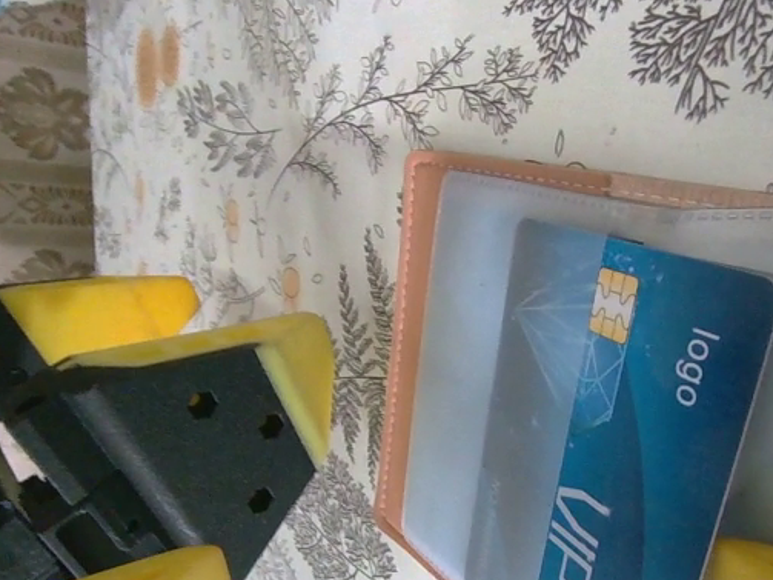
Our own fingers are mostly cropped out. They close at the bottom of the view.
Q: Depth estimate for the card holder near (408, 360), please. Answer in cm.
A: 15.5
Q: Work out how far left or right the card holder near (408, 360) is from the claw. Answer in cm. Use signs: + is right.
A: -1.3
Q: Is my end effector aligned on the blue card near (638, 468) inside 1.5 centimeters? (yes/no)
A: no
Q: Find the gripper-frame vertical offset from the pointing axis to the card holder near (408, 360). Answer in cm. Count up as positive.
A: +0.2
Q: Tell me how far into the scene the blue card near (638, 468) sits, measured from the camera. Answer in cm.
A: 9.4
